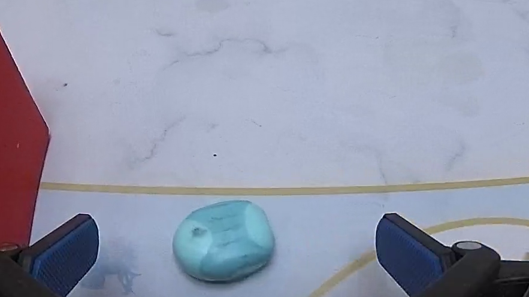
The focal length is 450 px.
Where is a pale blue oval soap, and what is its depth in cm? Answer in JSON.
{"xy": [224, 241], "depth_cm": 16.2}
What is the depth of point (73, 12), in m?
0.277
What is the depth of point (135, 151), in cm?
21.2
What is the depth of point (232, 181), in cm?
20.1
